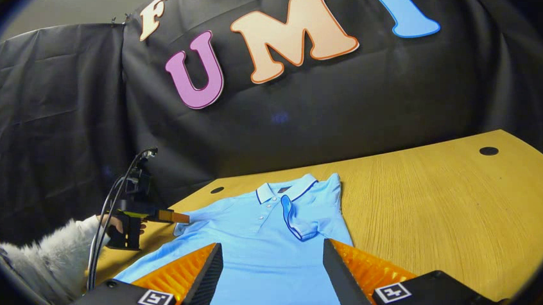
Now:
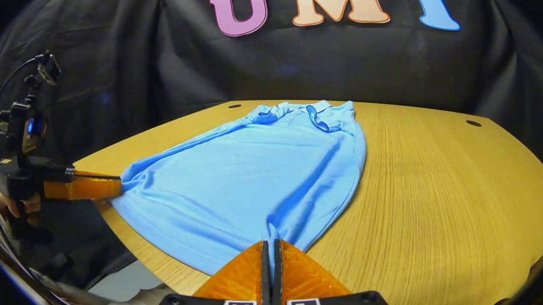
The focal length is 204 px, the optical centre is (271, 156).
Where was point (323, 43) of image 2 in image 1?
[292, 98]
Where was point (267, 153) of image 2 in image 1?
[228, 287]
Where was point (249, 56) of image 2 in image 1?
[219, 130]
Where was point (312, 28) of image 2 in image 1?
[275, 82]
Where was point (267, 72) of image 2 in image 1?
[243, 144]
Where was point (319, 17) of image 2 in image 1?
[279, 66]
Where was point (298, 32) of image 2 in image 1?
[261, 90]
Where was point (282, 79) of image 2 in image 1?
[260, 149]
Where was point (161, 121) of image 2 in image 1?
[155, 204]
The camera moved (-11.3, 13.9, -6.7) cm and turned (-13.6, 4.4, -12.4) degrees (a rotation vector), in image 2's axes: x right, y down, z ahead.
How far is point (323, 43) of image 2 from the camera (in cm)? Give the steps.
In image 1: (292, 98)
Lens distortion: too large to triangulate
Depth by eye ≈ 62.8 cm
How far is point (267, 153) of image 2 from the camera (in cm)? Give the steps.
In image 1: (228, 287)
Lens distortion: too large to triangulate
Depth by eye ≈ 33.3 cm
